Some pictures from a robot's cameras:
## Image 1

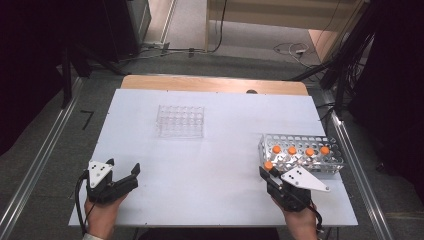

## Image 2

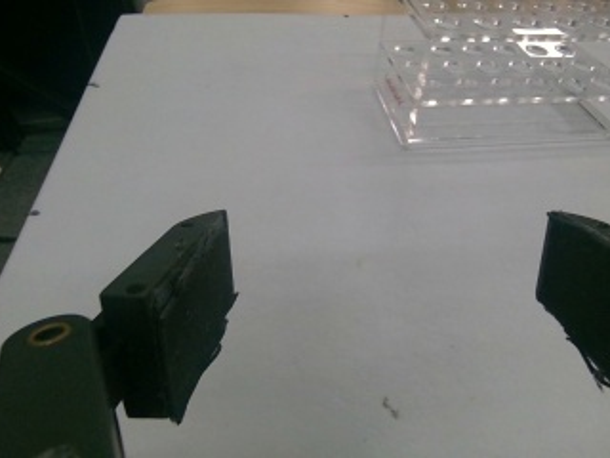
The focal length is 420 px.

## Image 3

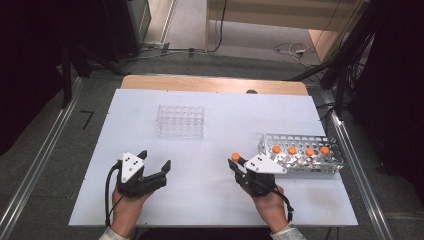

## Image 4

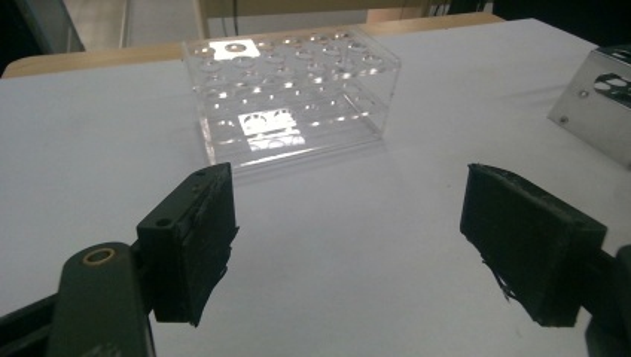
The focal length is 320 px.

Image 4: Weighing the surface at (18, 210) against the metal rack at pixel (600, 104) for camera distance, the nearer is the surface at (18, 210).
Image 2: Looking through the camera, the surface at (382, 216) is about 21.4 centimeters away.
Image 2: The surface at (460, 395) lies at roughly 15.0 centimeters from the camera.
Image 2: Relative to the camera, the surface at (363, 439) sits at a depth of 14.1 centimeters.
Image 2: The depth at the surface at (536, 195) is 22.6 centimeters.
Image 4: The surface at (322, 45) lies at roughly 26.4 centimeters from the camera.
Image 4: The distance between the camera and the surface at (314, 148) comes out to 28.0 centimeters.
